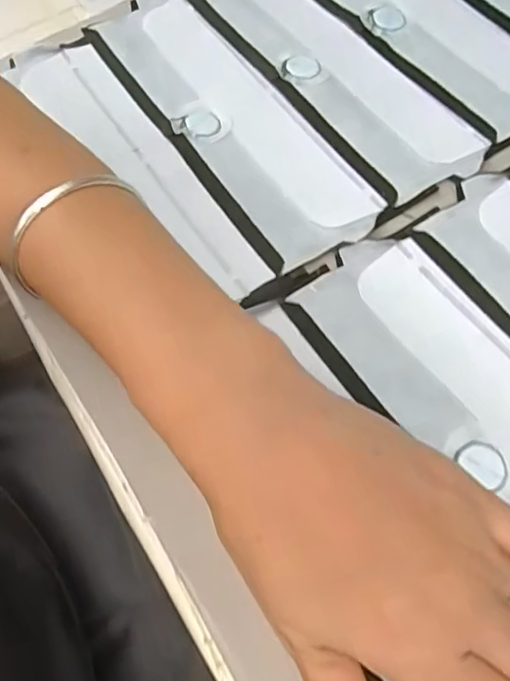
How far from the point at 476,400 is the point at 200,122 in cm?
22.1

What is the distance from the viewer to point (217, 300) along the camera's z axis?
20.7 cm

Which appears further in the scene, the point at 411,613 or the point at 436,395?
the point at 436,395

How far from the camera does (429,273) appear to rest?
1.003ft

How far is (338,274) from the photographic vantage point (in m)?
0.303

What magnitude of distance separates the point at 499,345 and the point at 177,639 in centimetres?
32.8

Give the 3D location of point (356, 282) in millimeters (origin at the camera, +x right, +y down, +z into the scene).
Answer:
(52, -31, 302)

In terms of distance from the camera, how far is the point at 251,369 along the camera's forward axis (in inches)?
7.63

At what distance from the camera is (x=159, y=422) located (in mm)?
190

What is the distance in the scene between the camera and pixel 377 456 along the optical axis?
0.191m

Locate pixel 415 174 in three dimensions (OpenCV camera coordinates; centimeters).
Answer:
(9.0, -9.5, 32.7)

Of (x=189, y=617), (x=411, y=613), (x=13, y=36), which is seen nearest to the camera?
(x=411, y=613)

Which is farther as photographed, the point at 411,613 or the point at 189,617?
the point at 189,617

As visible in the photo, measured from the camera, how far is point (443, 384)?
0.918ft

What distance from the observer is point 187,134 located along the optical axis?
33.5 cm

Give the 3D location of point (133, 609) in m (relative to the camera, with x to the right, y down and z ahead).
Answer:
(-0.098, 0.213, 0.448)

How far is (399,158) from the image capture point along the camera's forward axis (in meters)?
0.330

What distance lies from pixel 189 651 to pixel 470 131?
0.412 meters

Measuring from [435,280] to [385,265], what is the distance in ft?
0.087

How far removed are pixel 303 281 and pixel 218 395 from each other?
0.419ft

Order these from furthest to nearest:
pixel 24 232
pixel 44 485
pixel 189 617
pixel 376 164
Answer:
pixel 44 485 > pixel 376 164 > pixel 189 617 > pixel 24 232

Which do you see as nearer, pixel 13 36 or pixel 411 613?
pixel 411 613
